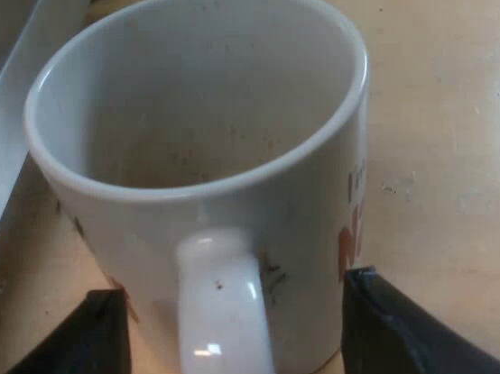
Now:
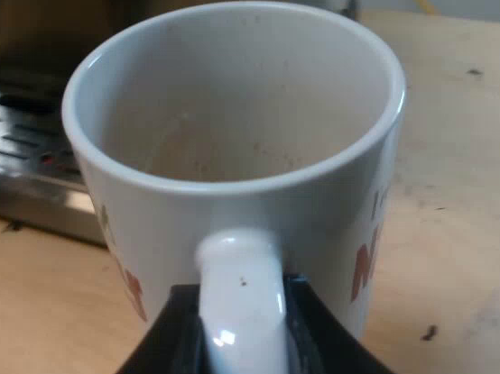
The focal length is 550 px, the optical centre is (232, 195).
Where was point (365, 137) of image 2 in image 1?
moved
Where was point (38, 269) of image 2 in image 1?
out of view
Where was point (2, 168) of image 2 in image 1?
out of view
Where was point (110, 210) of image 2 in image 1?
moved
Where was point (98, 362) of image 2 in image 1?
out of view
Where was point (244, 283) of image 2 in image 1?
moved
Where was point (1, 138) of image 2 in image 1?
out of view
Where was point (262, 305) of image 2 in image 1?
moved
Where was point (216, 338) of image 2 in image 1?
moved
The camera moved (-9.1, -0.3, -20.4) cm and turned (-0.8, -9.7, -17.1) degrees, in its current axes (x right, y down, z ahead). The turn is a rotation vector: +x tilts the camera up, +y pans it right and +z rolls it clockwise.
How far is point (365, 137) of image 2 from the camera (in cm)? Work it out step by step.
Match in image 1: it moved, so can't triangulate
Estimated depth ≈ 11.9 cm
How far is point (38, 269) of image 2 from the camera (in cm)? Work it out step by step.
Match in image 1: out of view, so can't triangulate
Estimated depth ≈ 41.1 cm
